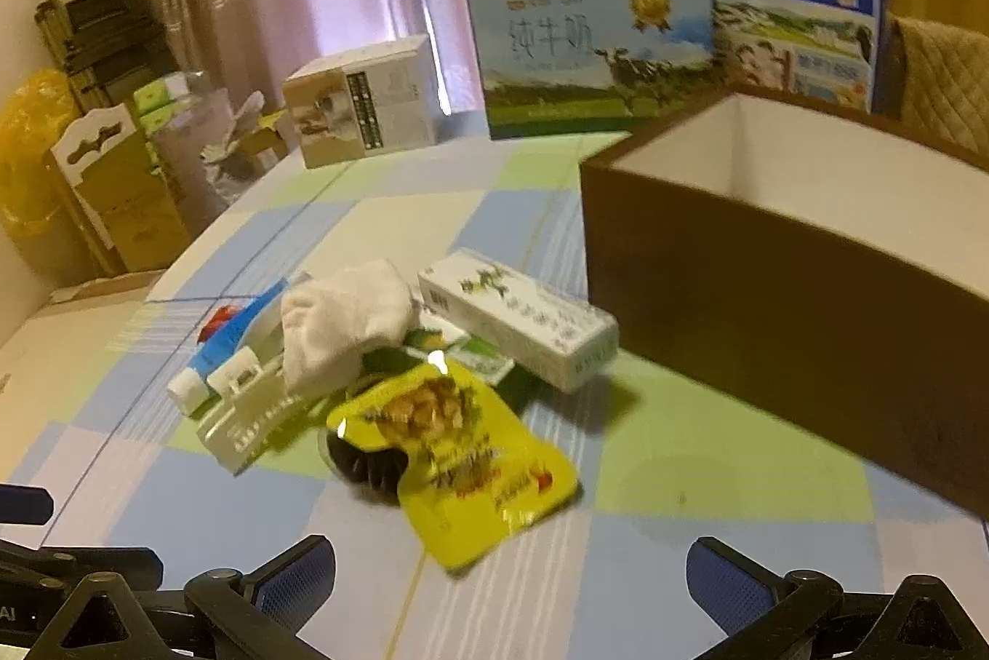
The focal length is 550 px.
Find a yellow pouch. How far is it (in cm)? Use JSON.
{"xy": [477, 480], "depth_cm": 26.2}
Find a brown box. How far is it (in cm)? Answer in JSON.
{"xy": [849, 273], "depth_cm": 19.8}
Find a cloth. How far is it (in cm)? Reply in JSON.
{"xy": [360, 309], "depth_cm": 30.9}
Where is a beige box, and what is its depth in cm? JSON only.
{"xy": [372, 100], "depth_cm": 57.8}
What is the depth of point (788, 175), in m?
0.397
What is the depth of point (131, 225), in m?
1.062
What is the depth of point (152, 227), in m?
1.066
